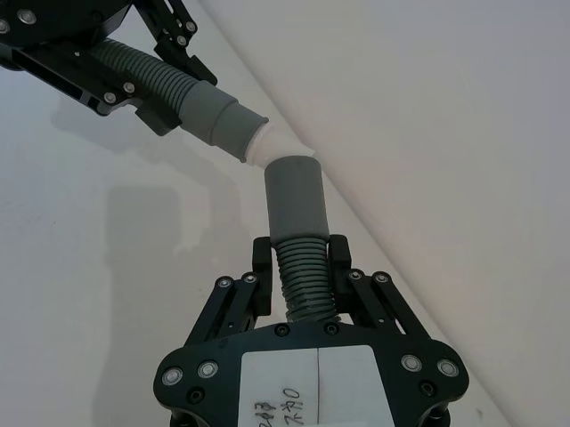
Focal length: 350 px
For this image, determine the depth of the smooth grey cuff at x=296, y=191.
I'd estimate 6.3 in.
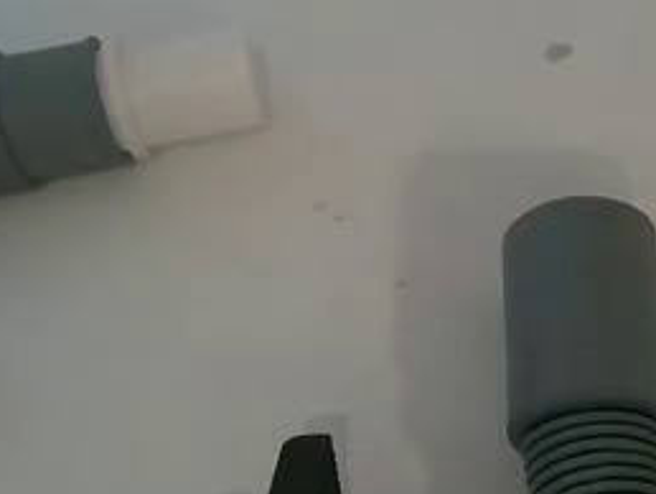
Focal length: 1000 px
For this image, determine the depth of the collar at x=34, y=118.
I'd estimate 7.7 in.
